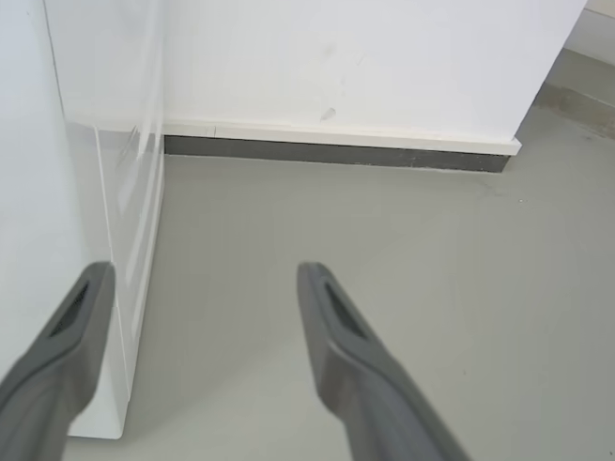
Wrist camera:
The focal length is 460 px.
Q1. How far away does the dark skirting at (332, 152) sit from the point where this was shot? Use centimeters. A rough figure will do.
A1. 96 centimeters

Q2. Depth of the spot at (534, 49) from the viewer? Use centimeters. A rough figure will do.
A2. 88 centimeters

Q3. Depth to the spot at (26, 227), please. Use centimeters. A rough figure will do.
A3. 25 centimeters

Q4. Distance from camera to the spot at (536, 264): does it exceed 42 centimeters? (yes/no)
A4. yes

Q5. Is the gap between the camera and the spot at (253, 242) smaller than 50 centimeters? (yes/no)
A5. no

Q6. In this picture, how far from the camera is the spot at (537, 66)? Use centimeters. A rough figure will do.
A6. 90 centimeters

